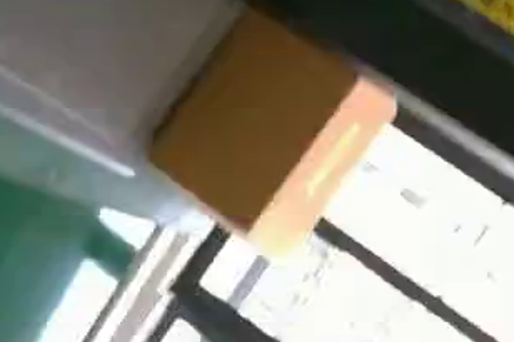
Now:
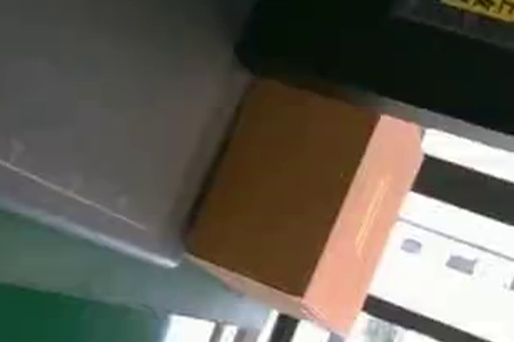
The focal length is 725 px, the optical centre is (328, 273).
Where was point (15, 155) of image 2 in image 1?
out of view
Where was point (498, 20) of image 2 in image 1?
[494, 22]
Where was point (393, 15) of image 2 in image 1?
out of view
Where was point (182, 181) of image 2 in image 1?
[156, 95]
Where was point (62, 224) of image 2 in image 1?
[30, 124]
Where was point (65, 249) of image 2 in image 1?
[28, 142]
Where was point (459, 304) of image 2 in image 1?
[400, 240]
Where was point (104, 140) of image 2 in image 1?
[87, 50]
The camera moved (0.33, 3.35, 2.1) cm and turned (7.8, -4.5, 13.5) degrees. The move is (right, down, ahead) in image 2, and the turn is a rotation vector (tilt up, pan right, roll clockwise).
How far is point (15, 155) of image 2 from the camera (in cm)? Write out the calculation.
Same point in image 1: out of view, so can't triangulate
Estimated depth ~ 31.7 cm
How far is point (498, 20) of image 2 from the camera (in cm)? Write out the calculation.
Same point in image 1: (494, 22)
Lens distortion: small
Without the rotation = (494, 22) rotated by (-7.8, 4.5, -13.5) degrees = (496, 87)
Parallax in y = 87 - 20 = 67 px
Pixels from centre = 87 - 273 = -186 px
Depth = (focal length * move down - pixels from centre * move ahead) / parallax = (725 * 3.35 - (-186) * 2.1) / 67 = (2428.75 - (-390.6)) / 67 = 2819.35 / 67 = 42.1 cm
